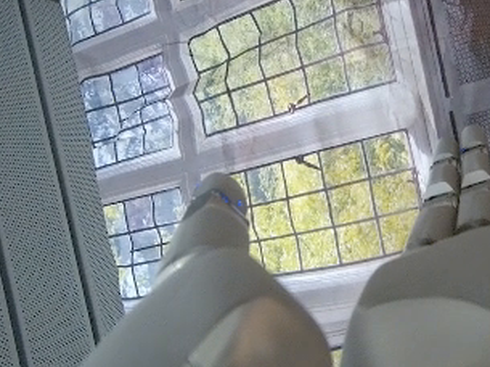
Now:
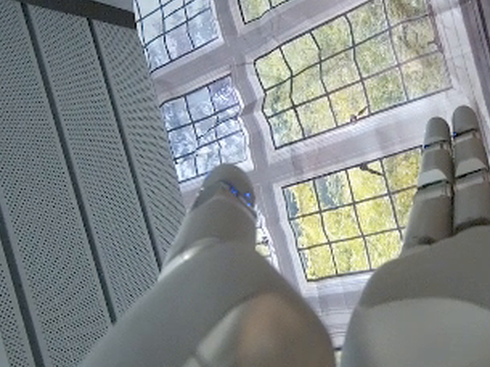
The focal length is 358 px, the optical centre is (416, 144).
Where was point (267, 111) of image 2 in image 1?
[199, 95]
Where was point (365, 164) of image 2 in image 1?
[302, 157]
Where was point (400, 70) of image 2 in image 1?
[343, 59]
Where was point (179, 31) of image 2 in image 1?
[107, 2]
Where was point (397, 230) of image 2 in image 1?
[332, 229]
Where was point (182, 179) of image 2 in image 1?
[99, 165]
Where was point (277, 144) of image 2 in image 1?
[208, 131]
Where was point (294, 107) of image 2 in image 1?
[229, 91]
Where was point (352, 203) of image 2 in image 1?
[286, 198]
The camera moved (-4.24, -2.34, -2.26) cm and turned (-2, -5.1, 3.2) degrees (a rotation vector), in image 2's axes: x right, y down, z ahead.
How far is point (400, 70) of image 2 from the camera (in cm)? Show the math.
In image 1: (343, 59)
Lens distortion: small, but non-square pixels can throw off triangulation
Depth by eye ≈ 55.4 cm
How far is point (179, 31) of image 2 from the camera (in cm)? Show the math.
In image 1: (107, 2)
Lens distortion: small, but non-square pixels can throw off triangulation
Depth by eye ≈ 71.6 cm
